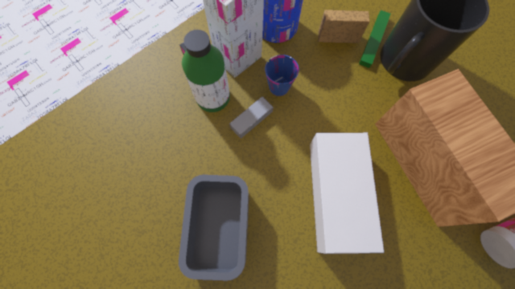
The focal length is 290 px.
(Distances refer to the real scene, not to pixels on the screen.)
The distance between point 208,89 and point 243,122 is 3.0 in.
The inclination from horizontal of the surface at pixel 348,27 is 90°.
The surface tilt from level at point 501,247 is 90°.
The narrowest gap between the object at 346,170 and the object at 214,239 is 3.7 in.
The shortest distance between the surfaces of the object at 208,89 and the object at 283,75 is 2.2 in.
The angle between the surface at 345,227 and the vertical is 90°.
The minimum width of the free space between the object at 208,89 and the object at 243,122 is 1.3 in.
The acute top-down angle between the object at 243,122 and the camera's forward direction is 46°.
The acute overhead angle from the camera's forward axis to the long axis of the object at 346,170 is 2°.
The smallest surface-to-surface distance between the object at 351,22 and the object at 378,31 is 0.5 in.
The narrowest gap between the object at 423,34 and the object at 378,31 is 0.3 in.
